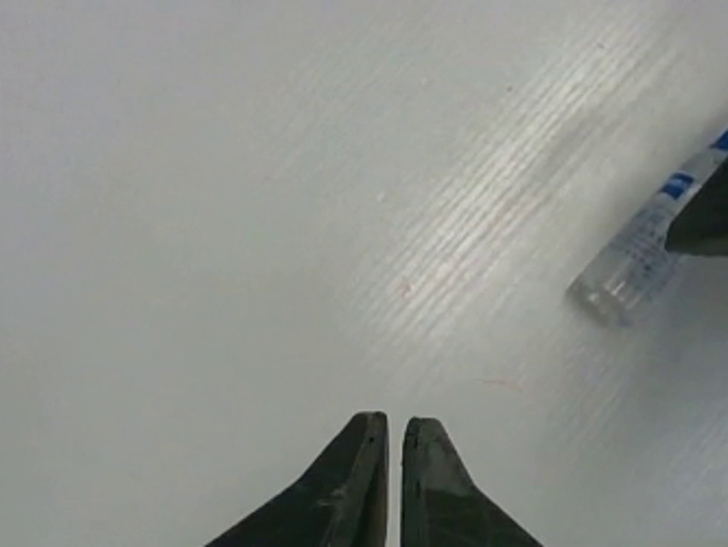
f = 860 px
pixel (x=523, y=84) distance from viewpoint = 41 centimetres
camera depth of pixel (x=322, y=495) = 10 centimetres
viewer distance to pixel (x=158, y=458) = 38 centimetres
pixel (x=143, y=436) to pixel (x=160, y=200) straight line = 11 centimetres
depth to pixel (x=466, y=226) = 40 centimetres
range to pixel (x=143, y=436) = 38 centimetres
